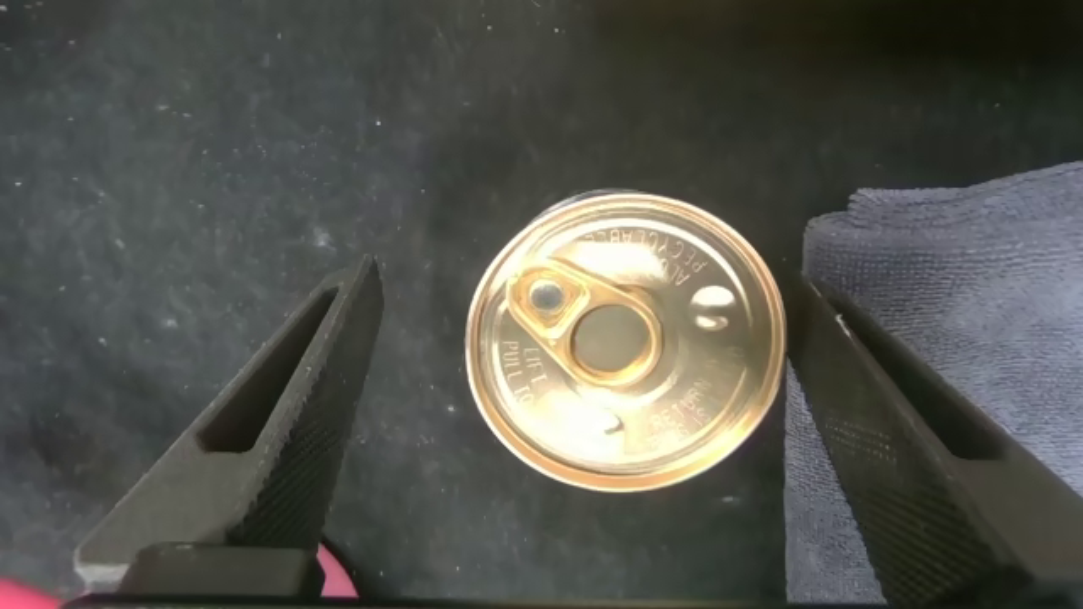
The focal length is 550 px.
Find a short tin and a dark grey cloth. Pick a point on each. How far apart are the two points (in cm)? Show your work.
Short tin: at (626, 339), depth ≈ 11.3 cm
Dark grey cloth: at (985, 301), depth ≈ 11.9 cm
Gap across the image ≈ 8.0 cm
Depth gap = 11.9 − 11.3 = 0.6 cm
Total distance = √(gap across the image² + depth gap²) = √(8.0² + 0.6²) = 8.0 cm
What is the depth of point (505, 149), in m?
0.14
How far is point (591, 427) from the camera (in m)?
0.12
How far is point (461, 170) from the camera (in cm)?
13.7
